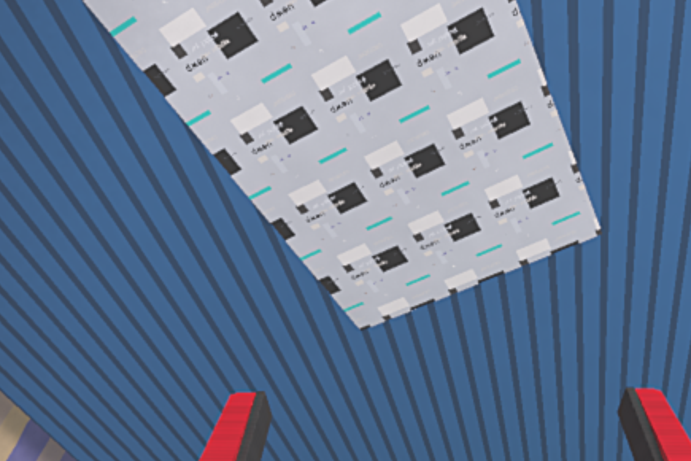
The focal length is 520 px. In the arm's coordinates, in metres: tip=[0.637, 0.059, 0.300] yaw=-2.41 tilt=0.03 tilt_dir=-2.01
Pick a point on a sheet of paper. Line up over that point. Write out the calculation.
Sheet of paper: at (356, 77)
Going straight down, the gripper lands at: (418, 67)
Offset right in the image ≈ -0.038 m
Offset up in the image ≈ -0.006 m
Image right, in the arm's axes = (cos(yaw), sin(yaw)) = (cos(-2.41), sin(-2.41)) = (-0.744, -0.668)
Image up, in the arm's axes = (-sin(yaw), cos(yaw)) = (0.668, -0.744)
Move = offset right · image right + offset up · image up = -0.038 · (-0.744, -0.668) + (-0.006) · (0.668, -0.744) = (0.024, 0.030) m
Target = tip + move = (0.637, 0.059) + (0.024, 0.030) = (0.661, 0.089) m
Length of the move = √(0.024² + 0.030²) = 0.038 m
Lined up before moving (within 0.02 m)? 0.038 ≥ 0.02, so no
